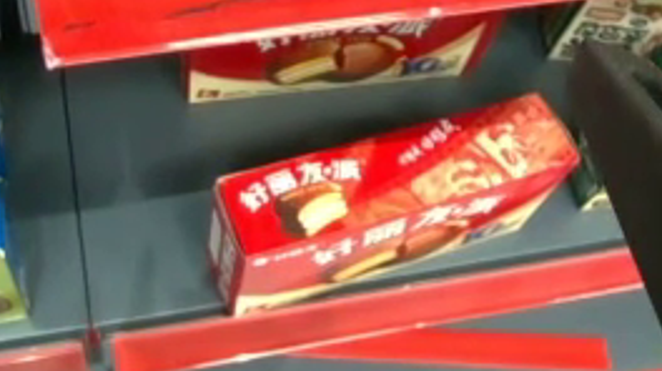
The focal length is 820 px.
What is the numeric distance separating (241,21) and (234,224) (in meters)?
0.26

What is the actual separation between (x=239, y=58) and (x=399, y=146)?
0.15 meters

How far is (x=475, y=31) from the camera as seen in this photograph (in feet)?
2.04

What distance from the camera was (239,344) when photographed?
0.57m

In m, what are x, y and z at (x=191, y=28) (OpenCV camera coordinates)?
(-0.040, -0.044, 0.224)

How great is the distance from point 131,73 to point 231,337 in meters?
0.21

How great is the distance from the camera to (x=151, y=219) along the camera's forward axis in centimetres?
56.8

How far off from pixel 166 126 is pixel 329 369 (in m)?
0.42

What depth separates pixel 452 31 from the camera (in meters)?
0.62

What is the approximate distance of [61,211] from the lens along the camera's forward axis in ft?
1.83

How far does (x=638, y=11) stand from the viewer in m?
0.59

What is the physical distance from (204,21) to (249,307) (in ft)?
1.10

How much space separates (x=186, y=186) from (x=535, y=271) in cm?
25.3

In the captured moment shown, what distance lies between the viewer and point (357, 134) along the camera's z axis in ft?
2.06

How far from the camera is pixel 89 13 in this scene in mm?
212

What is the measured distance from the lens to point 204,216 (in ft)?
1.89

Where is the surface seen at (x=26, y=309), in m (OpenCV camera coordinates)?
(-0.194, 0.079, 0.506)

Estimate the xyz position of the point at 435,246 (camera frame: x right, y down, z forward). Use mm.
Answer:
(66, 39, 570)
